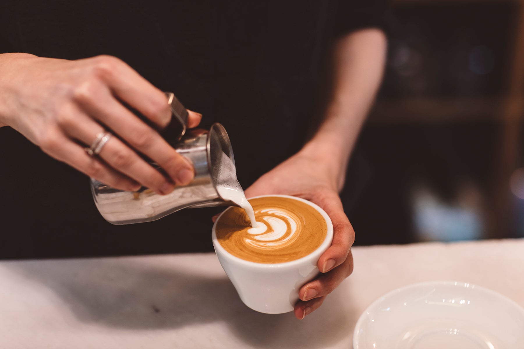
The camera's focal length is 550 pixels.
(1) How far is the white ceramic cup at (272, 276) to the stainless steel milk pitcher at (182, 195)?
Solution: Approx. 9.1 cm
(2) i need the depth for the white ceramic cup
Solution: Approx. 41.4 cm
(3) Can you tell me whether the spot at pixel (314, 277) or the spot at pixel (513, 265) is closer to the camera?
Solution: The spot at pixel (314, 277)
